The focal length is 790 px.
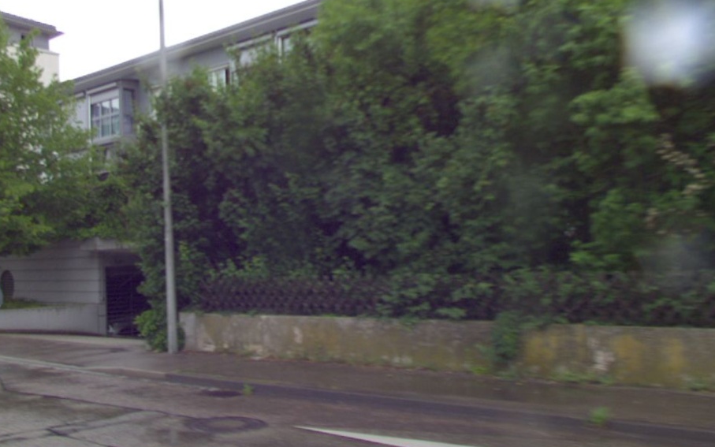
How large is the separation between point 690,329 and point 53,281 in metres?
18.3

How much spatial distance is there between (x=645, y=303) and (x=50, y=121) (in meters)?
16.9

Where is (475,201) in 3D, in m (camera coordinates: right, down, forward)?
(1.53, -0.27, 10.90)

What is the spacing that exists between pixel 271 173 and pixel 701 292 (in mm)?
6606

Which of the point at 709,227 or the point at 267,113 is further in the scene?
the point at 267,113

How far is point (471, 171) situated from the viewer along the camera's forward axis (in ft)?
34.7

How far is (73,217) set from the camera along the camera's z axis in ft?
67.7

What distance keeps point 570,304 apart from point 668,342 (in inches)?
44.3

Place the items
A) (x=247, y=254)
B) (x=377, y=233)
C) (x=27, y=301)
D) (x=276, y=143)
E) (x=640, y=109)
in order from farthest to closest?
(x=27, y=301)
(x=247, y=254)
(x=276, y=143)
(x=377, y=233)
(x=640, y=109)

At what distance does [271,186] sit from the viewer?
12537mm

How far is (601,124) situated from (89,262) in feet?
49.7

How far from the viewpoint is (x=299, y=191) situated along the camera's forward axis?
1195 cm

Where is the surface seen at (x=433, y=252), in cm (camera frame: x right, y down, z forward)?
(103, 41, 1133)

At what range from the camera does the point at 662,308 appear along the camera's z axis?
9.33 m

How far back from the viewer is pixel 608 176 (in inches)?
409

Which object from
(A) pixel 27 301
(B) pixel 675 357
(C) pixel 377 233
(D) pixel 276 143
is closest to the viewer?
(B) pixel 675 357

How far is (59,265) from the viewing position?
73.3ft

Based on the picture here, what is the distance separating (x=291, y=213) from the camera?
39.9 ft

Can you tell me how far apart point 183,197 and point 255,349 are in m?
2.91

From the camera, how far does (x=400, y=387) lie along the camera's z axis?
34.3 ft

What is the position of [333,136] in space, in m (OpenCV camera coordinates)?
(-0.38, -1.24, 11.83)

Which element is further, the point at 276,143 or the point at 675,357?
the point at 276,143

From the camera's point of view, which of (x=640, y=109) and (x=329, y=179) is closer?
(x=640, y=109)
